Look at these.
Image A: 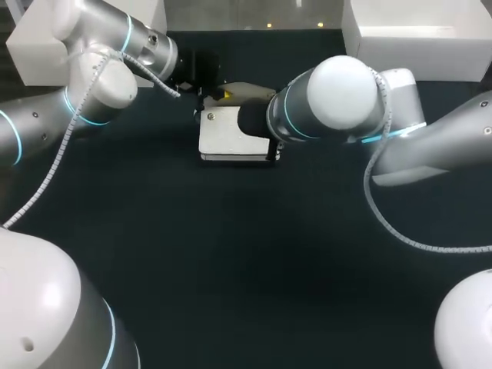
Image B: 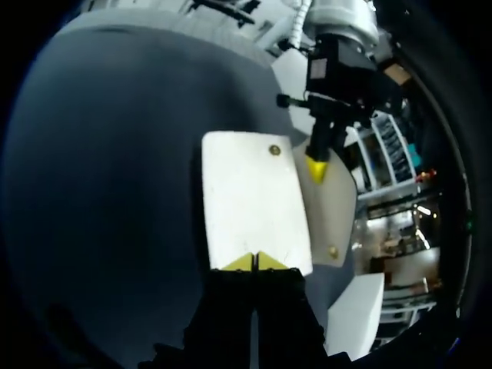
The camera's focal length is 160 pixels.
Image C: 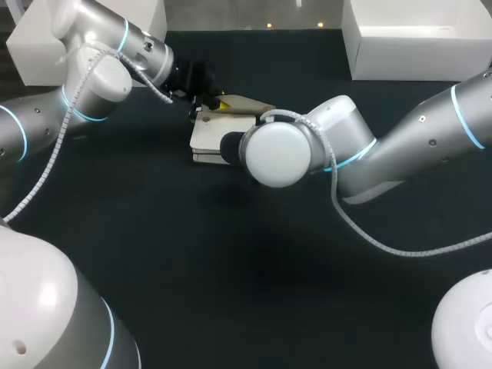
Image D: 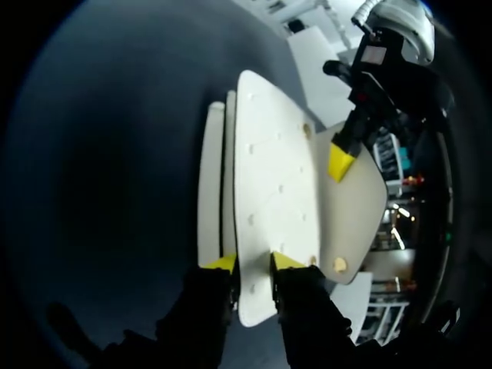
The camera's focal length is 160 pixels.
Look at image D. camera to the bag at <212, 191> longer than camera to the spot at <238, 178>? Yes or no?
Yes.

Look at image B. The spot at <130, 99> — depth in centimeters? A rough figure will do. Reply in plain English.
The spot at <130, 99> appears at a camera distance of 18 cm.

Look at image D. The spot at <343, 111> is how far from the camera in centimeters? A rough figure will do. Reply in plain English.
Seen from the camera, the spot at <343, 111> lies at a depth of 39 cm.

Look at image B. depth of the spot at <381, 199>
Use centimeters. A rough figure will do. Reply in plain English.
The z-distance from the camera to the spot at <381, 199> is 201 cm.

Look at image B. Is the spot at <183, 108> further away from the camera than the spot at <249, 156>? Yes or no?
Yes.

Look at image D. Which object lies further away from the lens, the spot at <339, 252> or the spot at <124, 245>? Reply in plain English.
Of the spot at <339, 252> and the spot at <124, 245>, the camera is farther from the spot at <339, 252>.

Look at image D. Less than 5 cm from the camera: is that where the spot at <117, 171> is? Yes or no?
No.

